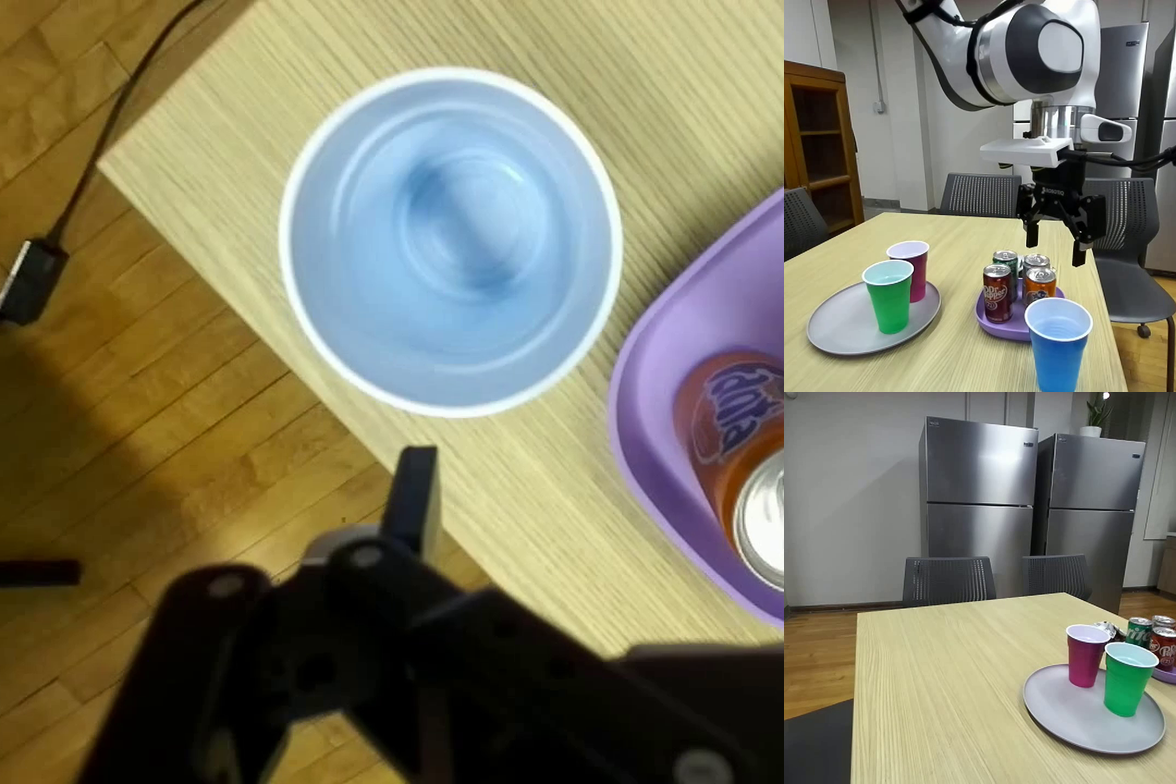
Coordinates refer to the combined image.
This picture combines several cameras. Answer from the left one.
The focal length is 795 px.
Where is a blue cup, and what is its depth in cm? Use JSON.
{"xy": [455, 239], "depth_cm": 32.8}
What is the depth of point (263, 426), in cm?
112.6
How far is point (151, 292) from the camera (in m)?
1.075
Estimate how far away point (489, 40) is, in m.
0.308
